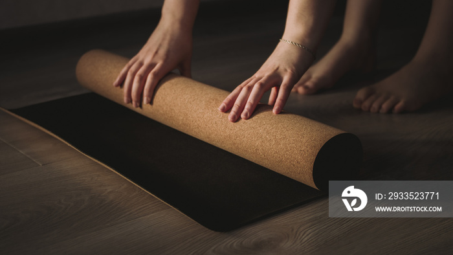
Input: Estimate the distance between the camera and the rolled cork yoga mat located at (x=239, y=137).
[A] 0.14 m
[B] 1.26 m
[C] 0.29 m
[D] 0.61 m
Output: [B] 1.26 m
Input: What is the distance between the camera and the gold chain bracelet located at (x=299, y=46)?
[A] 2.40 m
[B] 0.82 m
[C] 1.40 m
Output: [C] 1.40 m
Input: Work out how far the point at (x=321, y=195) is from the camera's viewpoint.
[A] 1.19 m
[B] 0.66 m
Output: [A] 1.19 m
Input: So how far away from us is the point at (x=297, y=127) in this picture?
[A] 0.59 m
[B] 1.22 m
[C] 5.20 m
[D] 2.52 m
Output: [B] 1.22 m
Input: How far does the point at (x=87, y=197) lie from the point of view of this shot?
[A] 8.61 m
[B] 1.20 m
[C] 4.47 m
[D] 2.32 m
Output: [B] 1.20 m
